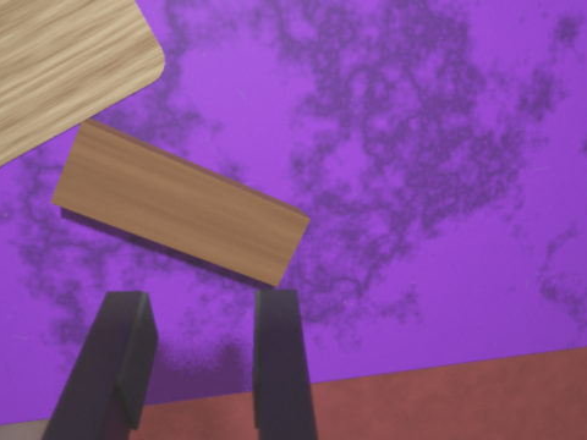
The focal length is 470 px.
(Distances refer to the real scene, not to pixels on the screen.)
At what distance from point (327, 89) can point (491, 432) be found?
134.1 cm

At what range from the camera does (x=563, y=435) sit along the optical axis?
53.25 inches

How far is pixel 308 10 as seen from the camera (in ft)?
0.66

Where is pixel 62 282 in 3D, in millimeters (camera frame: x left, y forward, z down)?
(103, 206, 28)

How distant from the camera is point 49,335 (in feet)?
0.69

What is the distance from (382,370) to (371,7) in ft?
0.60

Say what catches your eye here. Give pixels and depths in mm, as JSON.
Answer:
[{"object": "block", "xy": [177, 203], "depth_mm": 188}]

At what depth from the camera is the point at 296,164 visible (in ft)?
0.71

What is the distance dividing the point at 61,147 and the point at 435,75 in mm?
169

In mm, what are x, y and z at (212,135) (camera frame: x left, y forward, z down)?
(36, 205, -37)

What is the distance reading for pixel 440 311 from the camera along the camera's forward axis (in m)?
0.26

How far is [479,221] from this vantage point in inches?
9.81

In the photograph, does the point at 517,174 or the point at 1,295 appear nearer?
the point at 1,295

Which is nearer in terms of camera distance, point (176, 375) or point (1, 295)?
point (1, 295)

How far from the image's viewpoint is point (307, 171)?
220 millimetres

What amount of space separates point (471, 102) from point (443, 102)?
0.01 meters

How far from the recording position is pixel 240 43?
19.8 centimetres
